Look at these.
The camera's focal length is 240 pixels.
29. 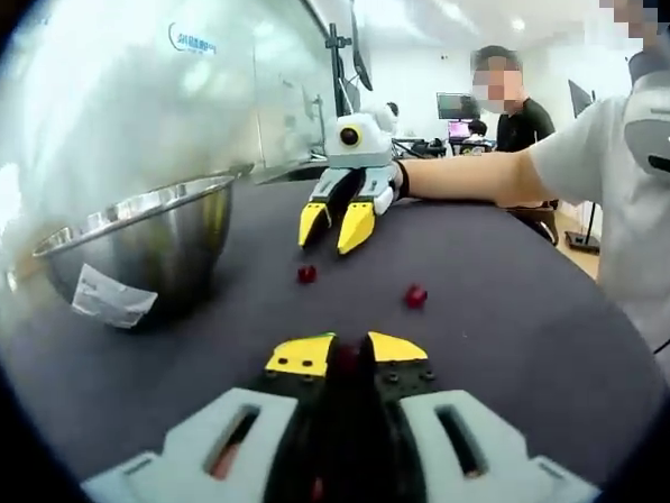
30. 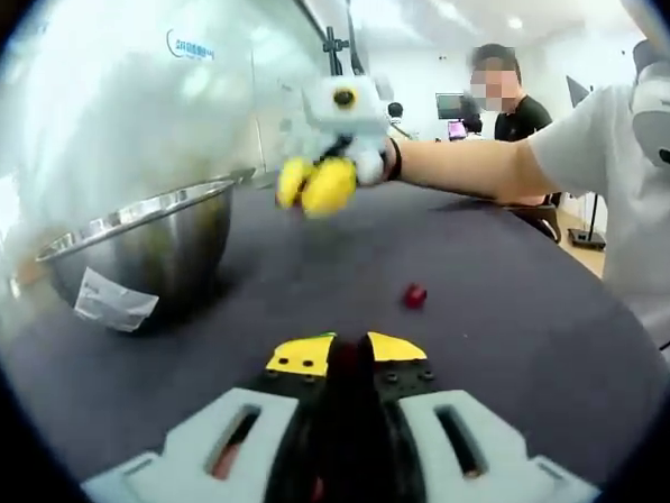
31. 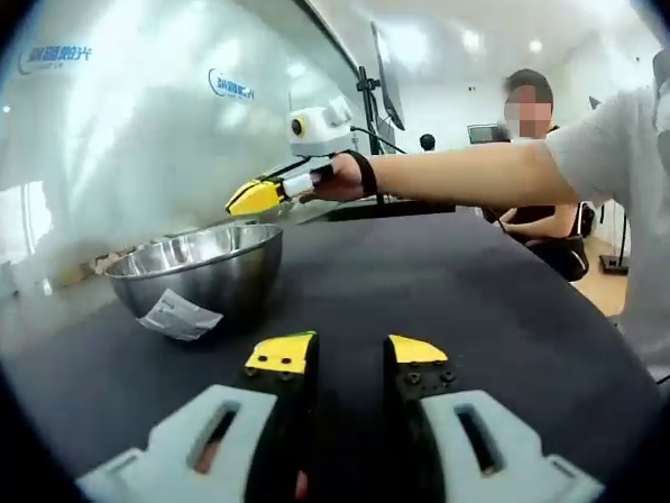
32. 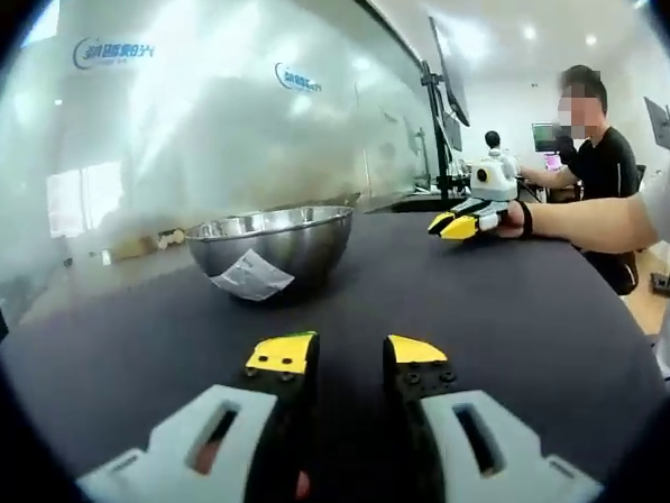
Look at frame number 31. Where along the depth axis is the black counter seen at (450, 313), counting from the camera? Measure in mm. Maybe 197 millimeters.
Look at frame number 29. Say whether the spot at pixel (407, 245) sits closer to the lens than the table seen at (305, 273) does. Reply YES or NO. NO.
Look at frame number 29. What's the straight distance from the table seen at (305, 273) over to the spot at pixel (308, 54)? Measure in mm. It comes to 2162 millimeters.
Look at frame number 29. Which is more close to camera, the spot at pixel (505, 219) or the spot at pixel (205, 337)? The spot at pixel (205, 337) sits closer.
